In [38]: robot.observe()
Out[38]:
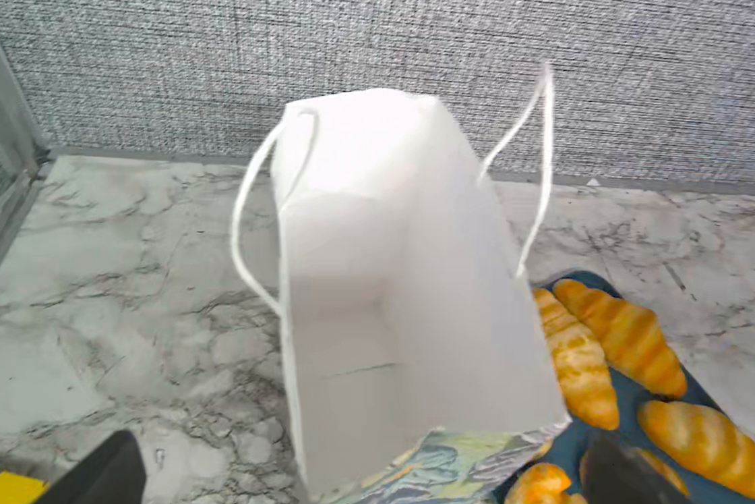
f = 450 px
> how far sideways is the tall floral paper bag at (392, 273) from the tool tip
right: 3.8 centimeters
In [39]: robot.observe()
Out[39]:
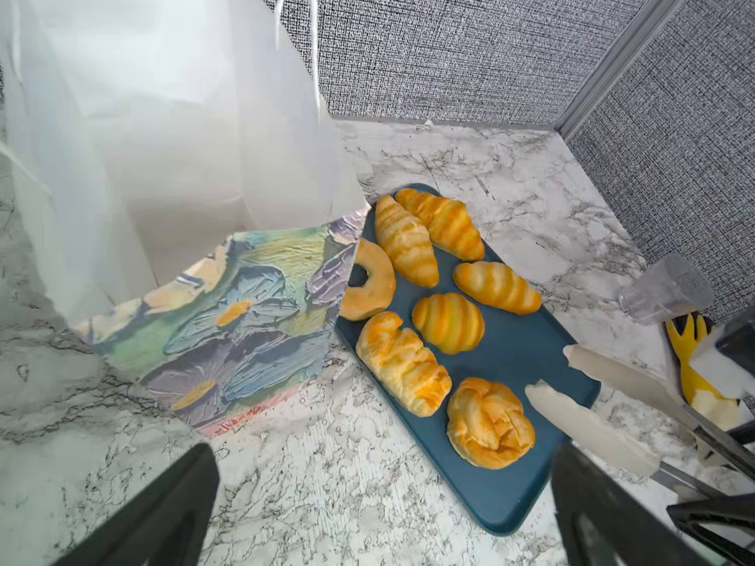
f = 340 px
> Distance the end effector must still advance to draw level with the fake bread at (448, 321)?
26.8 centimeters
